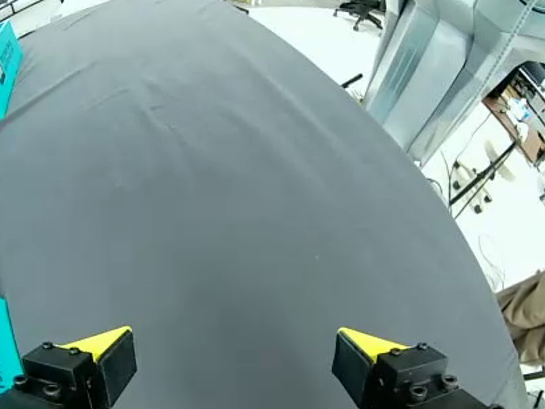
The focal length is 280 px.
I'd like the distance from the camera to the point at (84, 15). 0.63 m.
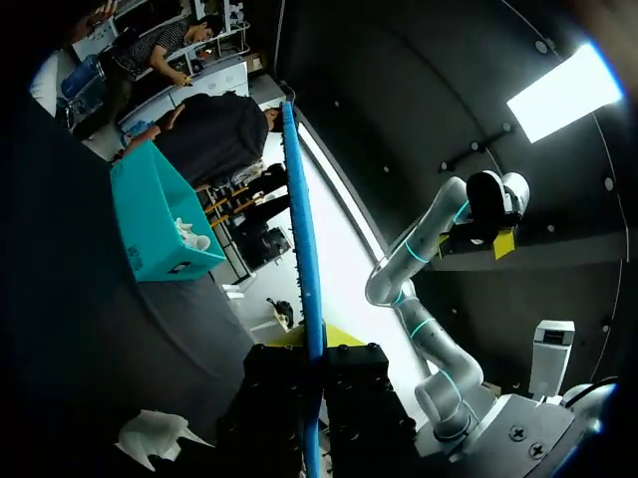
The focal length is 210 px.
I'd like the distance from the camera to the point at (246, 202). 2.48 m.
